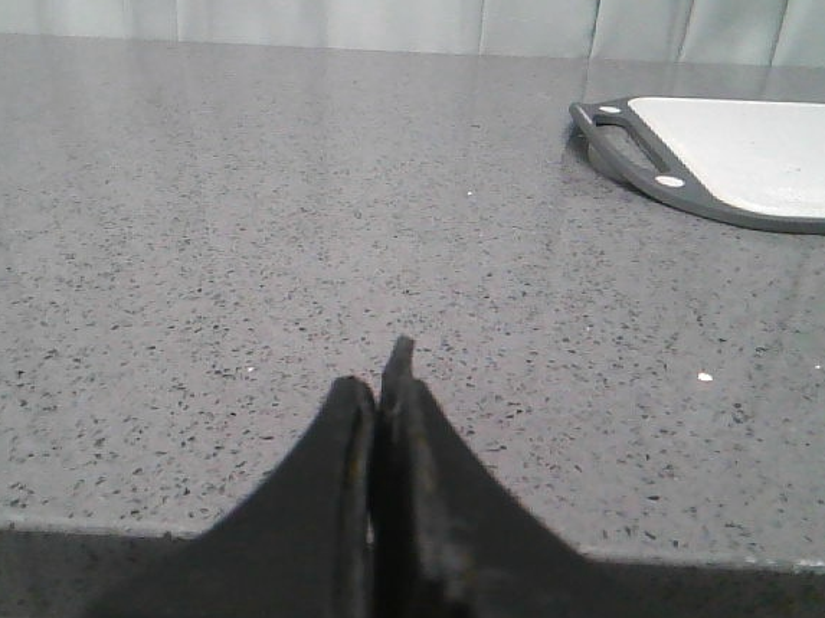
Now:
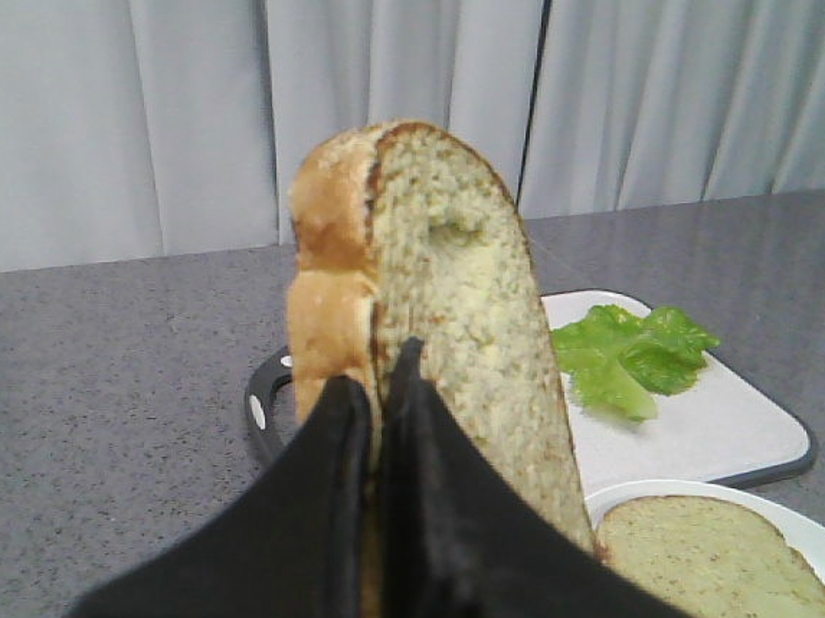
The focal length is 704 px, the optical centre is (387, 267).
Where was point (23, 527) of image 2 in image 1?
[373, 159]
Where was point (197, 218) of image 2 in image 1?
[518, 16]
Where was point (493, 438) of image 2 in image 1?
out of view
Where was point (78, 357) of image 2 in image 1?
[409, 93]
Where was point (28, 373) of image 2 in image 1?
[368, 95]
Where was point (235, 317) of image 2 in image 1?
[549, 89]
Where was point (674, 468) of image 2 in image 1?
out of view
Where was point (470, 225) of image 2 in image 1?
out of view
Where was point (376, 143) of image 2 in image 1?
out of view
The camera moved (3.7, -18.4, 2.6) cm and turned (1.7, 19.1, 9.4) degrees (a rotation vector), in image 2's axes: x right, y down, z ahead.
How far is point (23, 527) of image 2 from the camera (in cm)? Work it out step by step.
Match in image 1: (373, 159)
Lens distortion: small
Without the rotation = (373, 159) rotated by (-1.7, -19.1, -9.4) degrees = (112, 198)
Parallax in y = 198 - 527 = -329 px
Pixels from centre = 198 - 267 = -69 px
Depth = (focal length · move down - pixels from centre · move ahead) / parallax = (704 · (-18.4) - (-69) · 2.6) / (-329) = (-12953.6 - (-179.4)) / (-329) = -12774.2 / (-329) = 38.8 cm
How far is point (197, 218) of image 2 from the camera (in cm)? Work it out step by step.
Match in image 1: (518, 16)
Lens distortion: small
Without the rotation = (518, 16) rotated by (-1.7, -19.1, -9.4) degrees = (241, 40)
Parallax in y = 40 - 218 = -178 px
Pixels from centre = 40 - 267 = -227 px
Depth = (focal length · move down - pixels from centre · move ahead) / parallax = (704 · (-18.4) - (-227) · 2.6) / (-178) = (-12953.6 - (-590.2)) / (-178) = -12363.4 / (-178) = 69.5 cm
